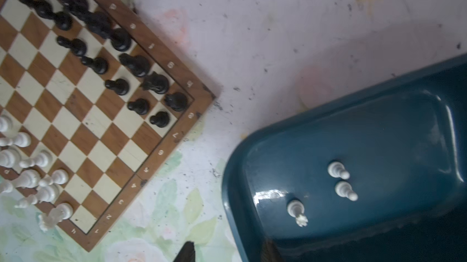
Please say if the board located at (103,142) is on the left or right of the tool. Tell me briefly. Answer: My answer: left.
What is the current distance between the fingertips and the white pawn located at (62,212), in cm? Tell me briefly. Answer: Close to 22.3 cm.
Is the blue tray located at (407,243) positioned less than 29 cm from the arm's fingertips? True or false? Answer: True
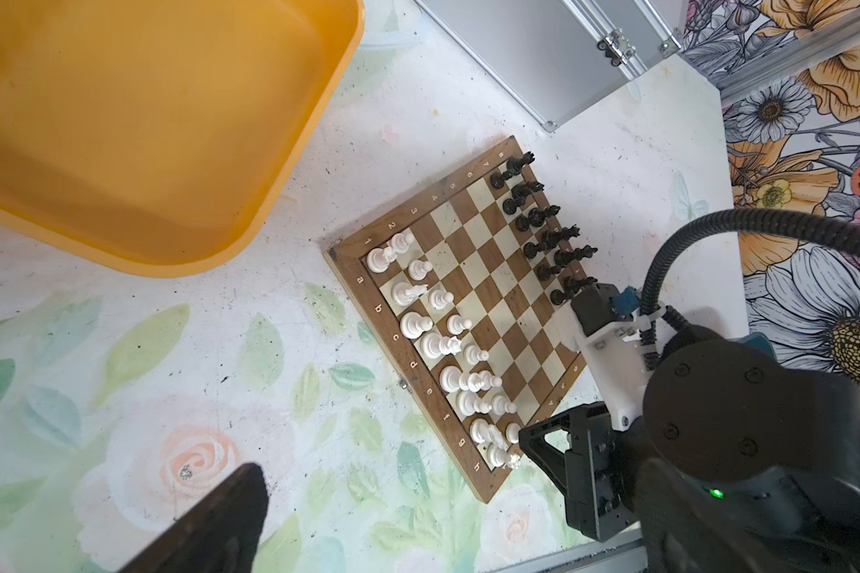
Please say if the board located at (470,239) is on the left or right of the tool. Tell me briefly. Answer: My answer: right.
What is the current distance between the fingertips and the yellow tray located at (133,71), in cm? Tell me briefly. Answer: Close to 31.2 cm.
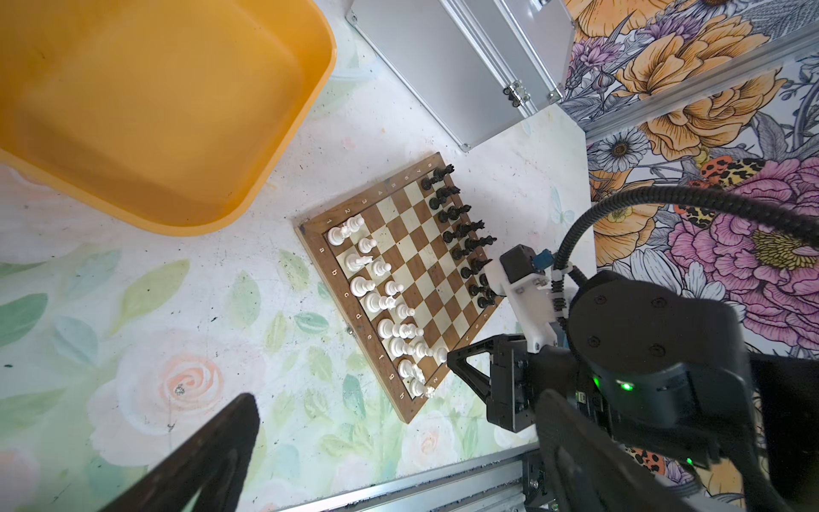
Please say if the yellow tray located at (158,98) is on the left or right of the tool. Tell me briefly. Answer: My answer: left.
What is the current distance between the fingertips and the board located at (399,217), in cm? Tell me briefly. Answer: Close to 27.9 cm.
